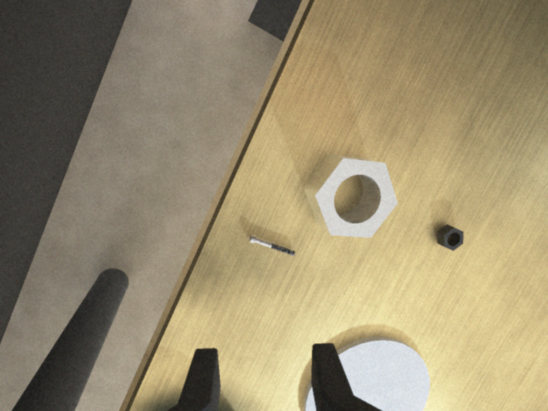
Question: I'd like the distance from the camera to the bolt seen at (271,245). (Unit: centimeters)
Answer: I'd say 18.9 centimeters.

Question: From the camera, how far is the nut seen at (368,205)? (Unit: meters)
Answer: Roughly 0.187 meters from the viewpoint.

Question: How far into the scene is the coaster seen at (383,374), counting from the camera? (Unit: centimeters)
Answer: Its depth is about 22.4 centimeters.

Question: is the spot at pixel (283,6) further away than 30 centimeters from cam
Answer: yes

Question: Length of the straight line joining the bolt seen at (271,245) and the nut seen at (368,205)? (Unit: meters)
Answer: ~0.056 meters

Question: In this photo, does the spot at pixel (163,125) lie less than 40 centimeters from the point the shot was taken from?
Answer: no

